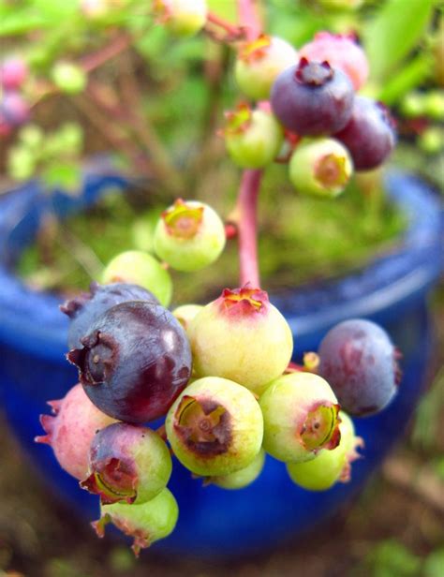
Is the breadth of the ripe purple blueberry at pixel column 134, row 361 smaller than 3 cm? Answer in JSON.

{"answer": true}

